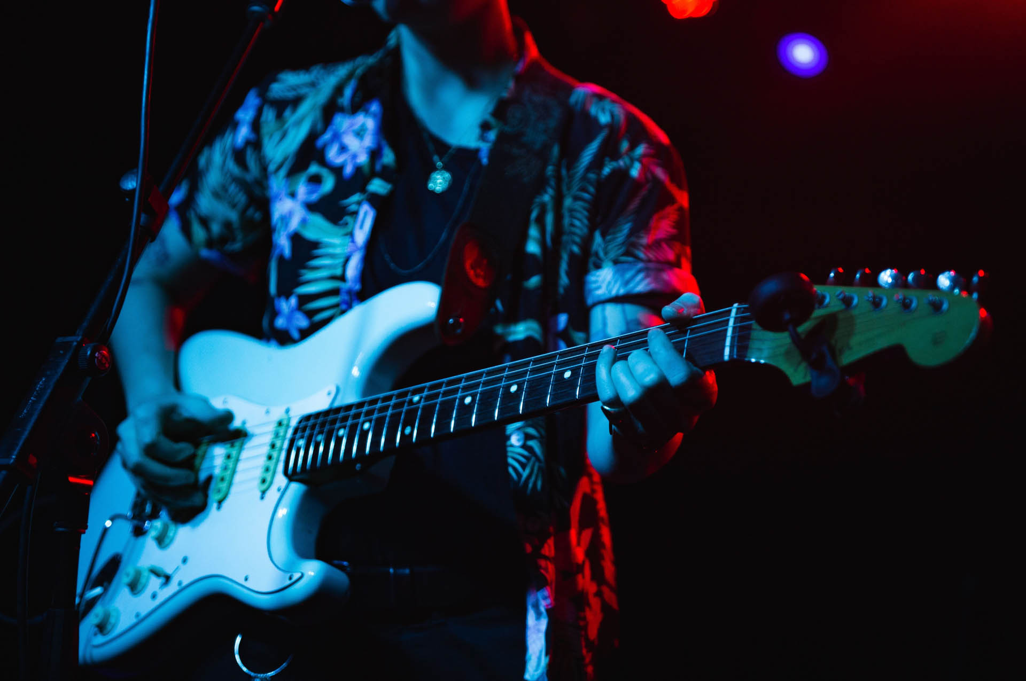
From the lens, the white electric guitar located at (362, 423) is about 97.9 cm away.
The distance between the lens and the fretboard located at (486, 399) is 93.1 cm.
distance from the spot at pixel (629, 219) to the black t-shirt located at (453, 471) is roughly 32.6 cm
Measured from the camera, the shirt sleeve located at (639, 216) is 106.0 cm away.
